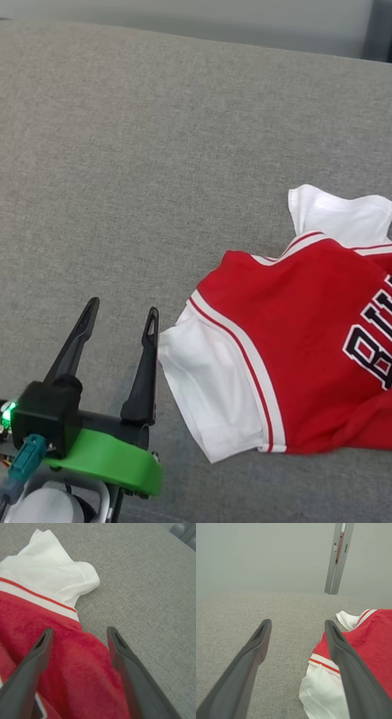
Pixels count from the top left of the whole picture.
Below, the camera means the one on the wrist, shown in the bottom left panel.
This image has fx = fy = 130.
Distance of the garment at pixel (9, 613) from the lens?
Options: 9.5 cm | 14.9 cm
9.5 cm
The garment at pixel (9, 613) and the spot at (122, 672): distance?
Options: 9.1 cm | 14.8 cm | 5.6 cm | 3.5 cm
9.1 cm
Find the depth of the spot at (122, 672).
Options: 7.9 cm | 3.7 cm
7.9 cm
